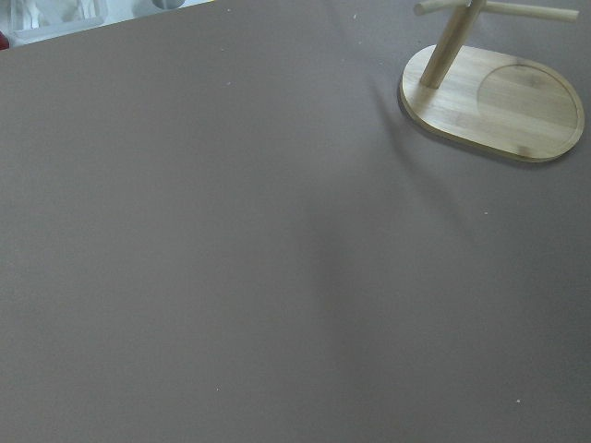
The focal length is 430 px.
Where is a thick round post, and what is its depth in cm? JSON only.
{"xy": [464, 16], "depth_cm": 40.4}
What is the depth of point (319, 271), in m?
0.437
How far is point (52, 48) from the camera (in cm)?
51.5
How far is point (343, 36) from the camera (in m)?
0.538
